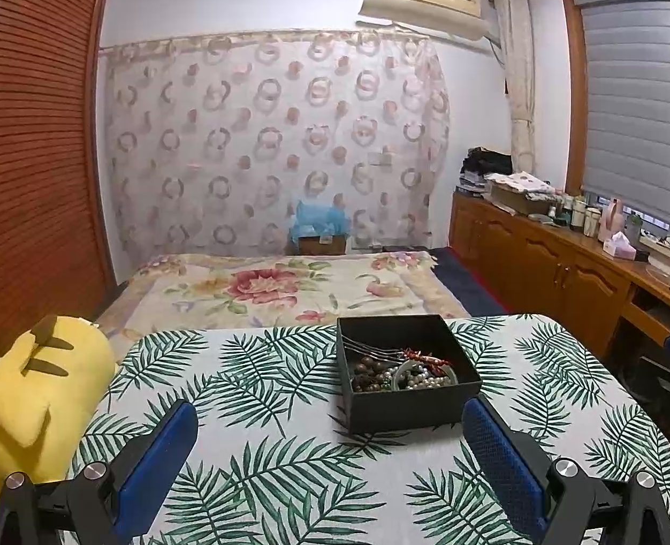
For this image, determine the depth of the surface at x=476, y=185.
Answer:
209.0 centimetres.
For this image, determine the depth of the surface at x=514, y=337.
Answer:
44.5 centimetres.
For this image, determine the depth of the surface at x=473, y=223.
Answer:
207.9 centimetres.
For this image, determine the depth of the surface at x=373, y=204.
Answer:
222.6 centimetres.
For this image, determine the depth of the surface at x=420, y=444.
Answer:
27.5 centimetres.
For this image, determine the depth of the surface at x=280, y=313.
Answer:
106.0 centimetres.
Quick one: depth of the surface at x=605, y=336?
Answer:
103.4 centimetres.
